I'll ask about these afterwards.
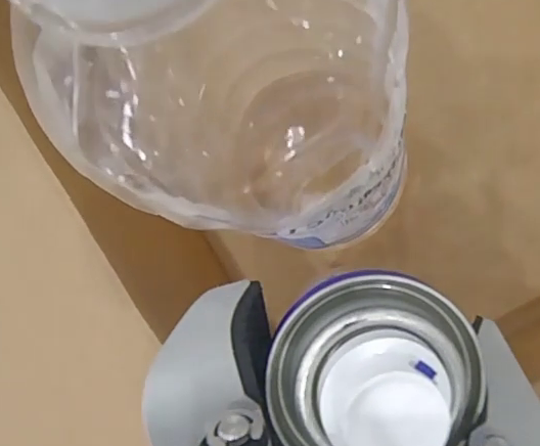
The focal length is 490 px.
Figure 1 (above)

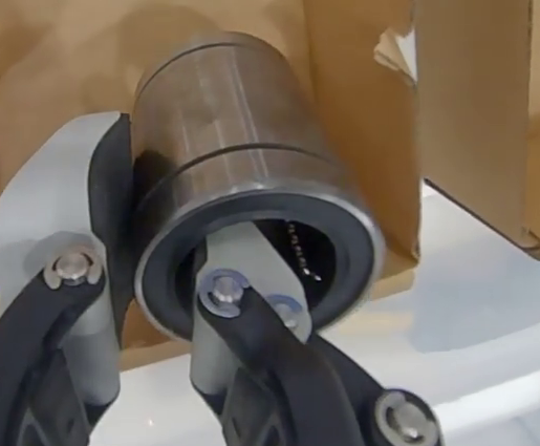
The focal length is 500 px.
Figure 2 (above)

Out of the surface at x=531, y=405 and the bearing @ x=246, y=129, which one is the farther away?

surface at x=531, y=405

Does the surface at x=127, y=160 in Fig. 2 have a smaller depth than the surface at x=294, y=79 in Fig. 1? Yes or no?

no

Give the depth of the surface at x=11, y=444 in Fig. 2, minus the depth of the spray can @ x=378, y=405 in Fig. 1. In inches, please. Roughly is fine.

-1

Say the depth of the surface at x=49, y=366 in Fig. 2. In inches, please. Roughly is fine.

3

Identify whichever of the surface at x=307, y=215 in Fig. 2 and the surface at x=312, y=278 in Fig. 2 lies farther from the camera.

surface at x=312, y=278 in Fig. 2

